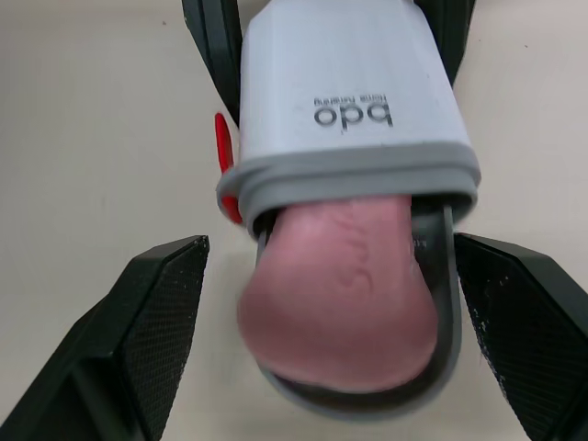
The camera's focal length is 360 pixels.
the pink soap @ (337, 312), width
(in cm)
4.0

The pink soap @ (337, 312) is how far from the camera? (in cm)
7.3

